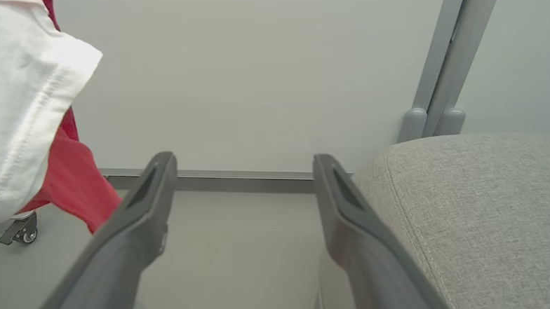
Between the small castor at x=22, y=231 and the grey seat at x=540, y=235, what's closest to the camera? the grey seat
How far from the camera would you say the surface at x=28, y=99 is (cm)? 17.3 cm
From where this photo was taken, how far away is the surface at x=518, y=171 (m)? 0.326 m
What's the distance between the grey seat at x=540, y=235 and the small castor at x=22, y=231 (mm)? 761 mm
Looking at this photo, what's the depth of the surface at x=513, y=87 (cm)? 64.0 cm
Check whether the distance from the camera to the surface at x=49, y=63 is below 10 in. yes
